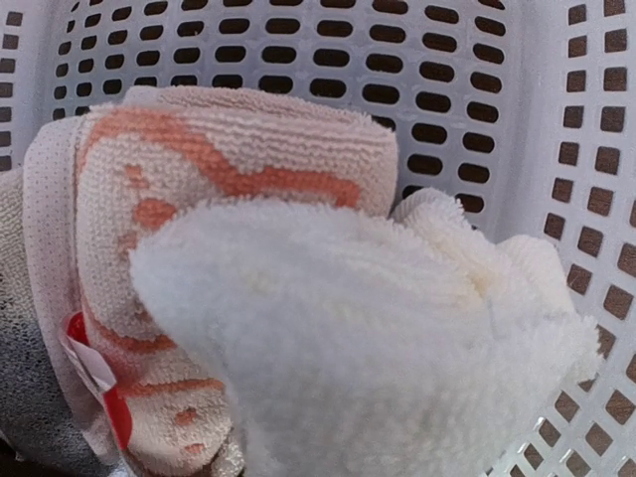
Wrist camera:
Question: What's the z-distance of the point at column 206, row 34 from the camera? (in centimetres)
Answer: I'd say 9 cm.

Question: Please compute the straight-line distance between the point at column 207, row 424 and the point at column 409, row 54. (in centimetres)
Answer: ~12 cm

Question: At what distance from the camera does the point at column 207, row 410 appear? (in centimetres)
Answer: Somewhere near 7 cm.

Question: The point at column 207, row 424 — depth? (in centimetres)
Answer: It's roughly 8 cm from the lens.

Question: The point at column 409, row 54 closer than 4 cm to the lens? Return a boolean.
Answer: false

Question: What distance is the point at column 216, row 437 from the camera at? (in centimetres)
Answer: Close to 8 cm.

